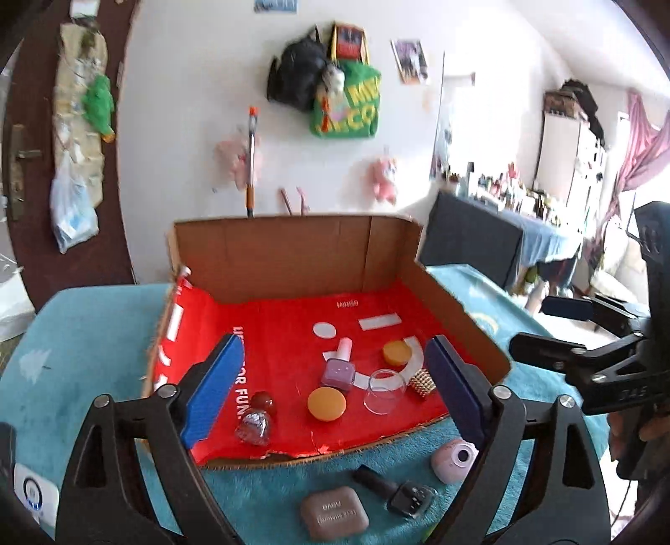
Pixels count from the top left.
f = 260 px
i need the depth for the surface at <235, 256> 34.3 centimetres
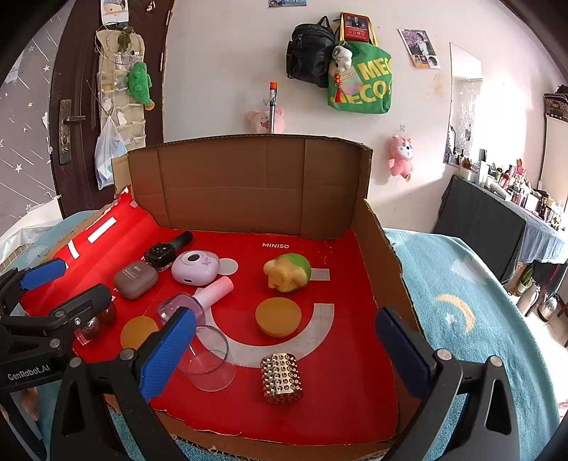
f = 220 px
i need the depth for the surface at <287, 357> 13.0 centimetres
